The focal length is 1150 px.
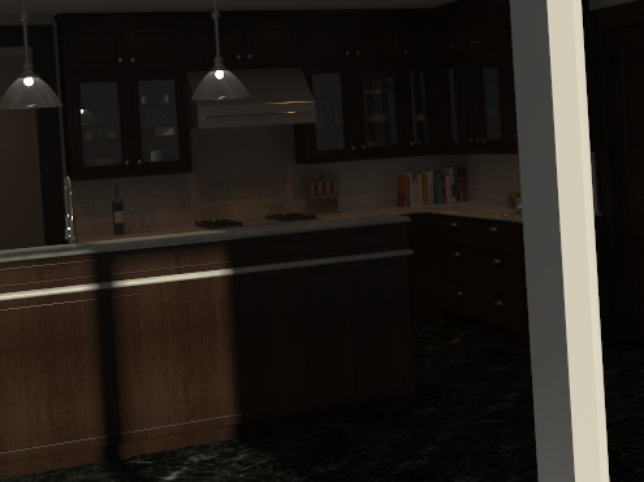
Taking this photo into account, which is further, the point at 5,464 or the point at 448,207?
the point at 448,207

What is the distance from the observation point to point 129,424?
6001 millimetres

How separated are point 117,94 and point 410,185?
2.57m

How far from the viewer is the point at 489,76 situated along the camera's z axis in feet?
28.8

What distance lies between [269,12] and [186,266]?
370 centimetres

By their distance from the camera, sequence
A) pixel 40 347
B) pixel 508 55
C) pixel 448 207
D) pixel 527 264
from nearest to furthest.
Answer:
pixel 527 264, pixel 40 347, pixel 508 55, pixel 448 207

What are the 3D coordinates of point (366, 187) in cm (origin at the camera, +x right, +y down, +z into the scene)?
(38, -46, 986)

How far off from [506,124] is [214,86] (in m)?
3.10

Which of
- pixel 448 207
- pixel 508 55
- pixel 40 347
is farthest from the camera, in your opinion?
pixel 448 207

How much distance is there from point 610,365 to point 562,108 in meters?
5.18

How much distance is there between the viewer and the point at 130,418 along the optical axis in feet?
19.7

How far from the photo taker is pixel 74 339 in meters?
5.88

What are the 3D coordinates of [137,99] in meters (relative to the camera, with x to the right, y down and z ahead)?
(-1.40, -1.09, 8.89)

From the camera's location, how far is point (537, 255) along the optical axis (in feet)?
8.00

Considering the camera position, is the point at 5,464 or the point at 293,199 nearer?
the point at 5,464

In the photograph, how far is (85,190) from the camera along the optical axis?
359 inches

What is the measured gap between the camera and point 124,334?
5957 mm

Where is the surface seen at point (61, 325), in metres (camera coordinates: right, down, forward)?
(-1.27, 0.41, 5.85)

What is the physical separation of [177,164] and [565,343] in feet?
22.6

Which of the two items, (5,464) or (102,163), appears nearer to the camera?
(5,464)

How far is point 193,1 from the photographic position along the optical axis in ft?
27.4

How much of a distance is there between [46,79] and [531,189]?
7.08m

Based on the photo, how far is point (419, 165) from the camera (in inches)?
394
